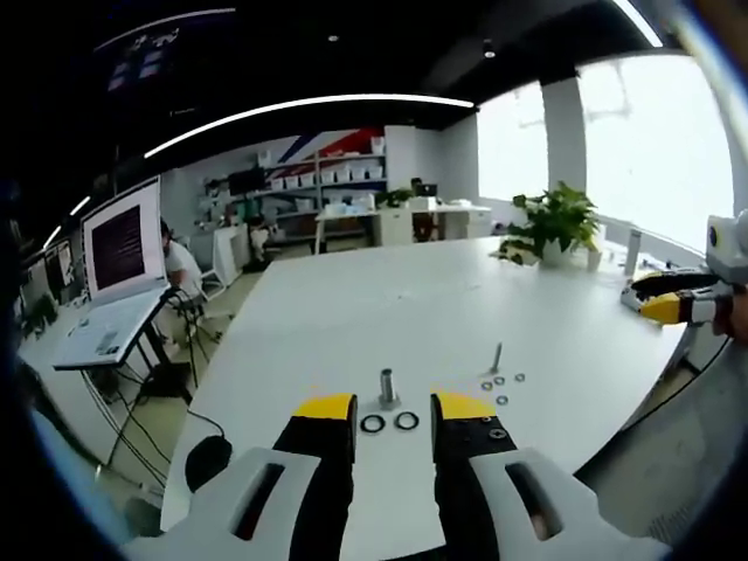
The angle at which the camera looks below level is 22 degrees.
